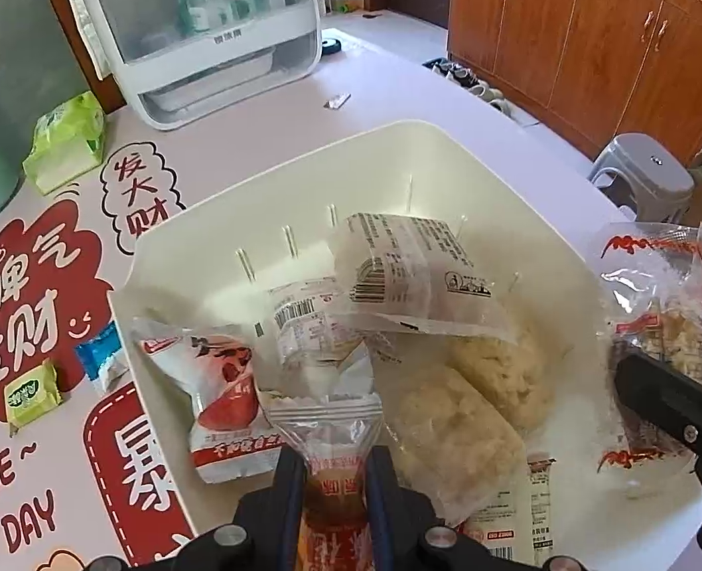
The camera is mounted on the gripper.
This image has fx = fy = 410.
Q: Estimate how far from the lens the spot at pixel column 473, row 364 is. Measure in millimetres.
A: 238
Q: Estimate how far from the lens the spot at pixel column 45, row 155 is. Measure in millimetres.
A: 378
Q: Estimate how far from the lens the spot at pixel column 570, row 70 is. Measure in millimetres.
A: 1373
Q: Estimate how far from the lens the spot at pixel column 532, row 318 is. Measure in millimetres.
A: 251
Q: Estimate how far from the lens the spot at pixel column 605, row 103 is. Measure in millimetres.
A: 1311
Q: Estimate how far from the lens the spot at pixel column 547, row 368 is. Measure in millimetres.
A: 232
